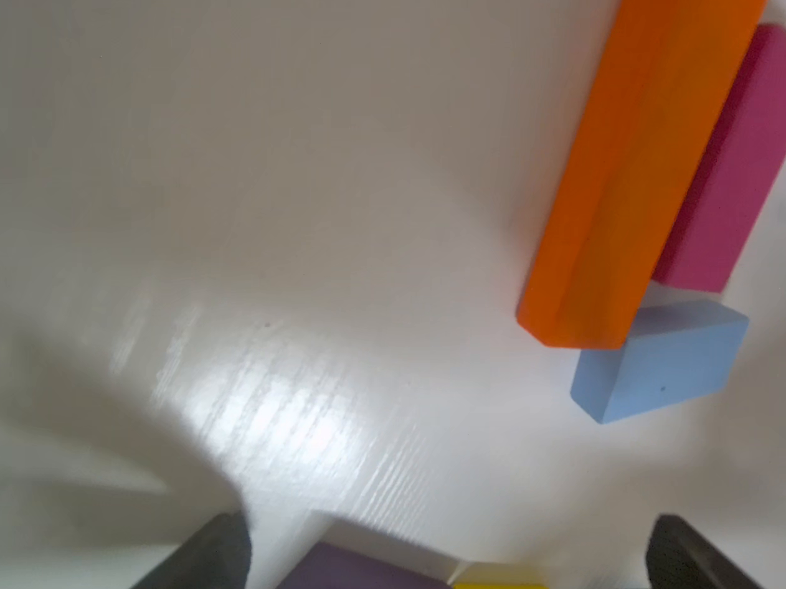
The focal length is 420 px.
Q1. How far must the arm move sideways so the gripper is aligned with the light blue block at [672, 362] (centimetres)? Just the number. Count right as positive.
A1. +6.9

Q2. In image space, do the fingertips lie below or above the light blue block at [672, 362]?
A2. below

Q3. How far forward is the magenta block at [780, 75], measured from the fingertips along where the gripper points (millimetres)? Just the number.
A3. 50

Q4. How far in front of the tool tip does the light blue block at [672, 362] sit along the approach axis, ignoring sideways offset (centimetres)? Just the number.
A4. 4.5

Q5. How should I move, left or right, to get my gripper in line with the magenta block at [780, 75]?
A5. right

